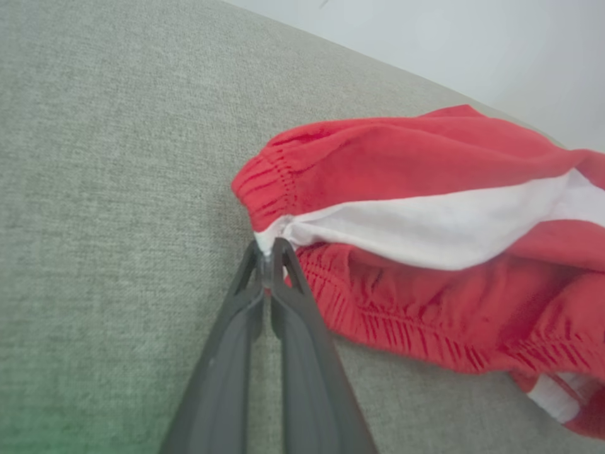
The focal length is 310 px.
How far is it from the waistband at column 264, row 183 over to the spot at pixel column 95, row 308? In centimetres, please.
roughly 6.4 cm
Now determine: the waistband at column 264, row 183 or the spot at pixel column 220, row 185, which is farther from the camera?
Probably the spot at pixel column 220, row 185.
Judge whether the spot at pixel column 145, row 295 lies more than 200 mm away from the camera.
No.
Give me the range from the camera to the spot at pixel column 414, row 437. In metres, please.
Maybe 0.111 m.
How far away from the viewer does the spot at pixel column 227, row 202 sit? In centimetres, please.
Around 12.0 cm.
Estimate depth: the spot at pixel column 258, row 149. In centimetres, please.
14.6 cm.
